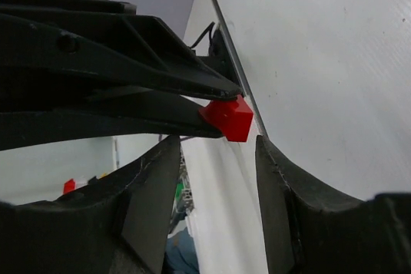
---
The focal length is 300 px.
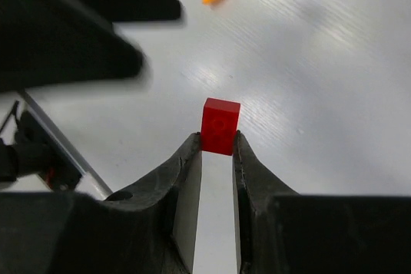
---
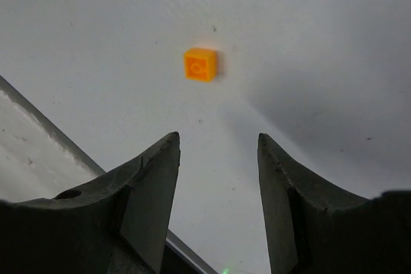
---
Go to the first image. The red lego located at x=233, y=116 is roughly 1 inch across.
